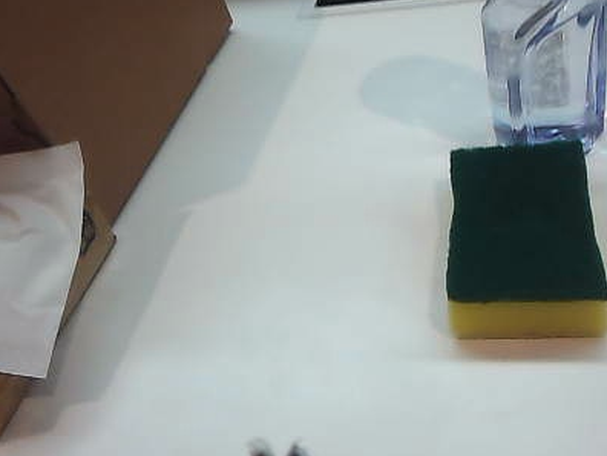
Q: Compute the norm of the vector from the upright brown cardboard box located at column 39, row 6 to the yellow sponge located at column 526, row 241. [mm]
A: 289
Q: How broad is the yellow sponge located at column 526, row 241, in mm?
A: 67
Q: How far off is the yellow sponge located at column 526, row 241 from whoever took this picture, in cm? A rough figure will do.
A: 33
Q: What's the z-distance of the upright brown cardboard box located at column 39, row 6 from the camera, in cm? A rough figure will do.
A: 39
